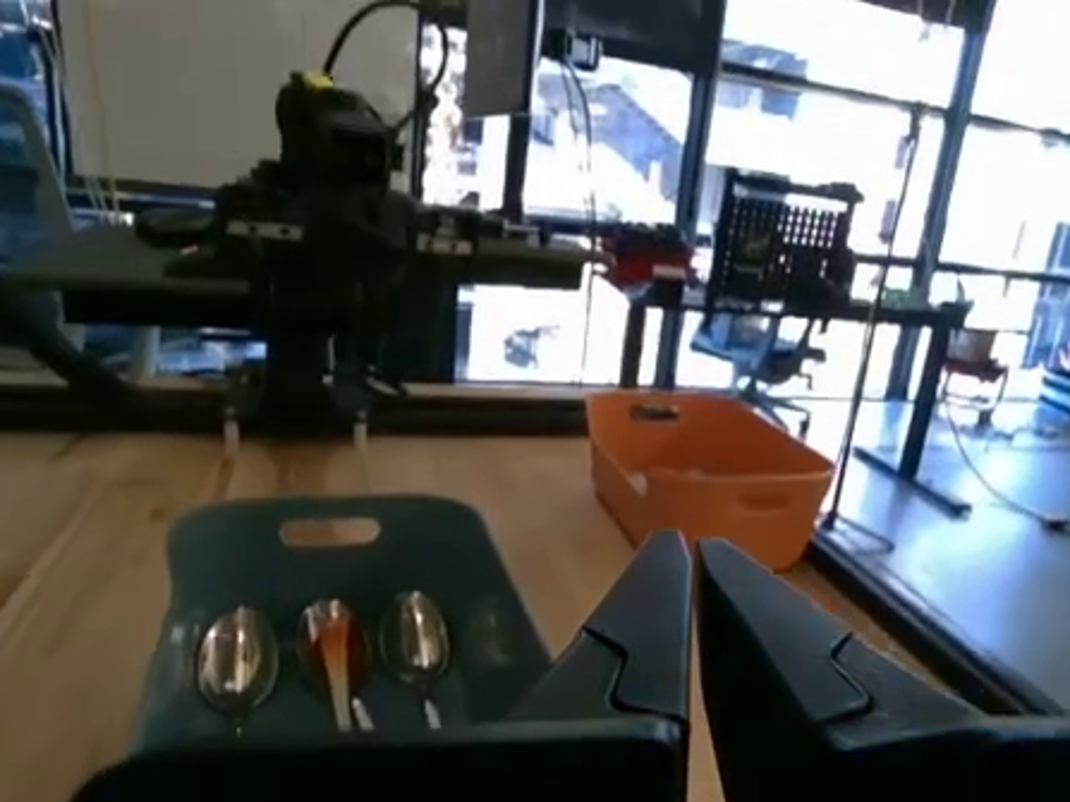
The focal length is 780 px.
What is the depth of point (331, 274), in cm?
55.0
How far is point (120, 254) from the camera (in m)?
1.092
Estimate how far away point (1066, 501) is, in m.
3.350
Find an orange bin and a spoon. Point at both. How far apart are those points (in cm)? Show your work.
Orange bin: pixel (760, 489), depth ~ 50.9 cm
Spoon: pixel (415, 633), depth ~ 39.3 cm
Gap across the image ~ 20.4 cm
Depth gap = 50.9 - 39.3 = 11.6 cm
Straight-line distance = sqrt(gap across the image**2 + depth gap**2) = sqrt(20.4**2 + 11.6**2) = 23.5 cm
